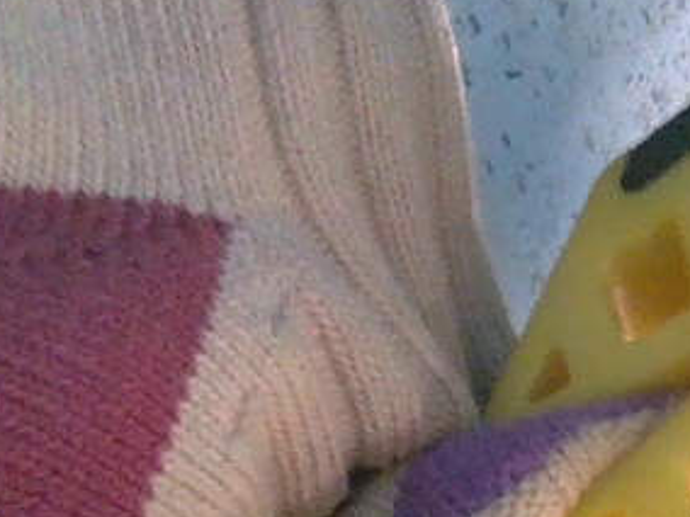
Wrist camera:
Q1. Measured from the camera, is the spot at pixel 562,173 farther than the spot at pixel 25,76?
(1) Yes (2) No
A1. 1

Q2. How far from the camera would you say the spot at pixel 637,469 is?
(1) 0.048 meters (2) 0.085 meters (3) 0.027 meters
A2. 2

Q3. From the camera, how far is the spot at pixel 142,61?
(1) 0.159 meters (2) 0.369 meters (3) 0.242 meters (4) 0.104 meters
A3. 4

Q4. camera distance: the spot at pixel 3,15 less than the spot at pixel 32,411?
(1) No (2) Yes
A4. 1

